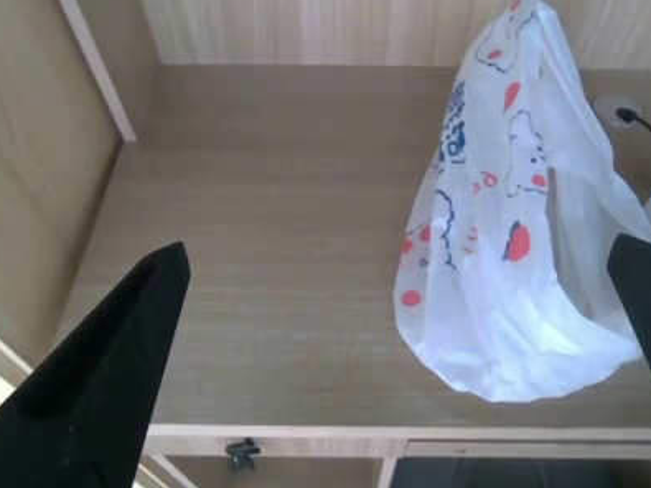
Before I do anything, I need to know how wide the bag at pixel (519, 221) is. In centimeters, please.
Maybe 21 centimeters.
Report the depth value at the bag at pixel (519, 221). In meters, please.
Maybe 0.39 meters.
